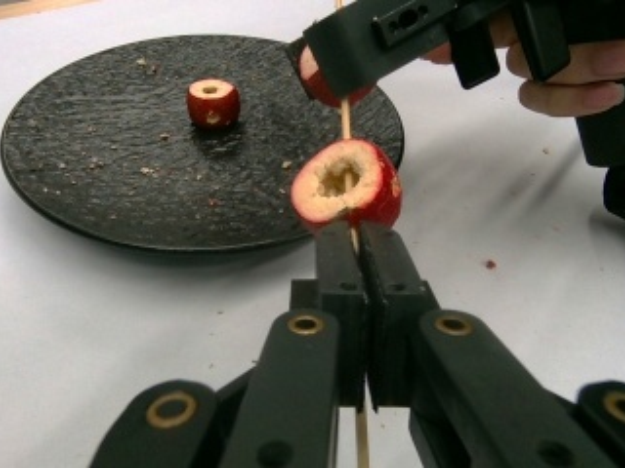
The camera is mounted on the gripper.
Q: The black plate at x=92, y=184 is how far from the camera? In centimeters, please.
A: 19.6cm
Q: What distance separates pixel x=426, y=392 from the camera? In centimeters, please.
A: 7.0cm
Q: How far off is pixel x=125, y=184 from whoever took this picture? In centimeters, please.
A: 20.3cm
